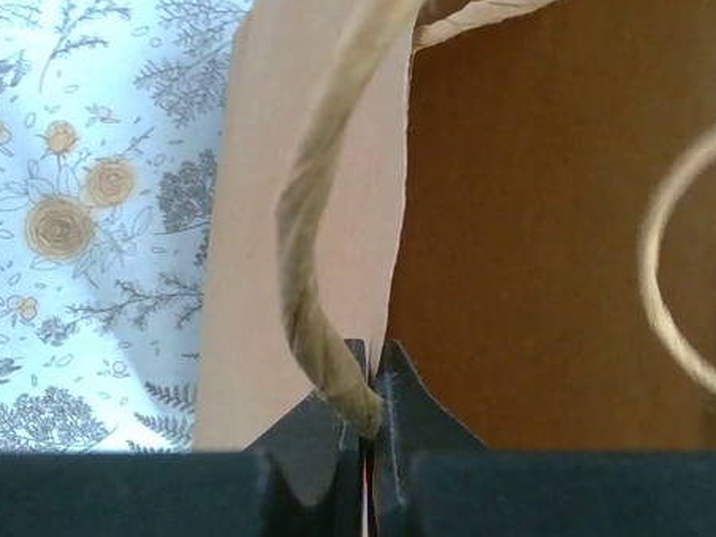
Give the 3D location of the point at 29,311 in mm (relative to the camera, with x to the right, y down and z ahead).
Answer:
(-199, 26, 420)

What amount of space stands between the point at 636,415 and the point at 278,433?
16.2cm

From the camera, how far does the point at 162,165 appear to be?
0.435 m

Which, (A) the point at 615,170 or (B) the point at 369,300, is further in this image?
(A) the point at 615,170

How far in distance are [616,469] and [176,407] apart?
0.432m

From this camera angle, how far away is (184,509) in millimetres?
32

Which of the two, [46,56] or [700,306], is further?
[46,56]

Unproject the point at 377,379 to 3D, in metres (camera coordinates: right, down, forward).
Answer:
(0.004, 0.019, 0.120)

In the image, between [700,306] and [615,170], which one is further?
[615,170]

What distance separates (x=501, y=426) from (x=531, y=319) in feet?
0.148

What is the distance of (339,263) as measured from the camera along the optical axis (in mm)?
142

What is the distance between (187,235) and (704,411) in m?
0.327

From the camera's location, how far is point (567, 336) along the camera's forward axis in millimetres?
241

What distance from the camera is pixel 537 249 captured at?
0.253m

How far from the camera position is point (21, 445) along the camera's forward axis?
0.421 m

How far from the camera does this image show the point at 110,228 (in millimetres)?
429

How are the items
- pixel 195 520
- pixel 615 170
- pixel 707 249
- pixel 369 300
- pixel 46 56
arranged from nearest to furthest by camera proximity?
1. pixel 195 520
2. pixel 369 300
3. pixel 707 249
4. pixel 615 170
5. pixel 46 56

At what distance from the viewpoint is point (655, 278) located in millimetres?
214

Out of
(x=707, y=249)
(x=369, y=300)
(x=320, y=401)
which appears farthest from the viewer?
(x=707, y=249)

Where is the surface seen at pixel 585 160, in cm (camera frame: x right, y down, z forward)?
(8.0, -3.8, 23.6)

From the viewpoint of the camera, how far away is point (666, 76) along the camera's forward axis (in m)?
0.209

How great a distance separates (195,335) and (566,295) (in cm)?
26.9

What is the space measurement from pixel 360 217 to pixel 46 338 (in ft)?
1.138
